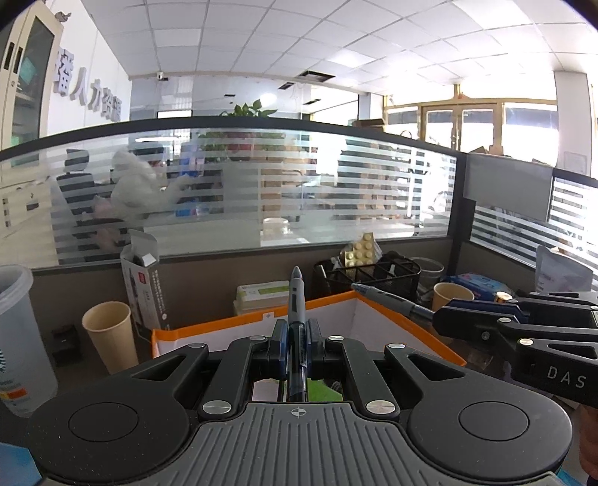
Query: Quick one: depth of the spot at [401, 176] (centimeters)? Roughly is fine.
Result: 53 cm
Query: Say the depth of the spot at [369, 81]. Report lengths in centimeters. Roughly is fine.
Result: 414 cm
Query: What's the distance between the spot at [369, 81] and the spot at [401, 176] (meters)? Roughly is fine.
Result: 4.80 m
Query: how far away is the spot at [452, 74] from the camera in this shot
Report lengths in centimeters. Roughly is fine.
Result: 304 cm
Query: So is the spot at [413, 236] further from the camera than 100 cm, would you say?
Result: nope
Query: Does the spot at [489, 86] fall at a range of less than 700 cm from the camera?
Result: yep
